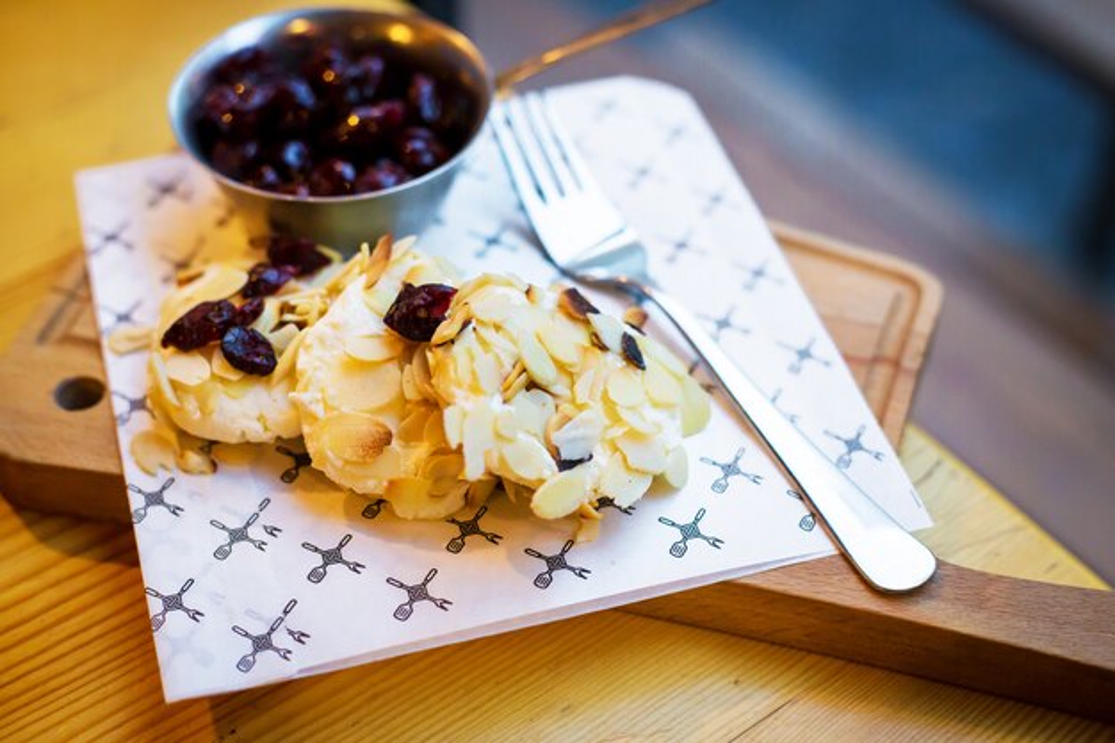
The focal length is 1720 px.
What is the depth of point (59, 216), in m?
0.545
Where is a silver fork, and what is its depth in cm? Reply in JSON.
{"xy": [624, 268], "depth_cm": 48.8}
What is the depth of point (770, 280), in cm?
49.0
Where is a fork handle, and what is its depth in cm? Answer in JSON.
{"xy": [814, 473], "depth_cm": 43.5}
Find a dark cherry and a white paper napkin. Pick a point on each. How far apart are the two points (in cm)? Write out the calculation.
Dark cherry: pixel (200, 325), depth ≈ 43.9 cm
White paper napkin: pixel (504, 563), depth ≈ 41.8 cm
Offset in the image plane ≈ 9.8 cm
Depth offset = 43.9 − 41.8 = 2.1 cm
Straight-line distance = √(offset in the image plane² + depth offset²) = √(9.8² + 2.1²) = 10.0 cm
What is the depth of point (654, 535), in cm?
42.3
